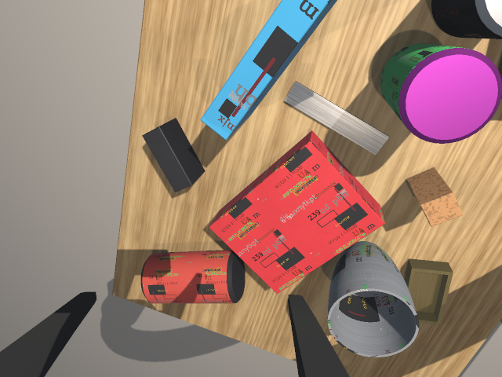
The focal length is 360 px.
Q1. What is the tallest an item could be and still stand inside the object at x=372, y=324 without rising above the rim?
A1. Roughly 10.9 centimetres.

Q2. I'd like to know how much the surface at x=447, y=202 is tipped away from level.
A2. Roughly 0°.

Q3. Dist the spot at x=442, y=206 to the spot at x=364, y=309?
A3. Roughly 15.7 centimetres.

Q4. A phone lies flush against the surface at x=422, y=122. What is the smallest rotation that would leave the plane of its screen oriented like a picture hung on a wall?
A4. Roughly 90°.

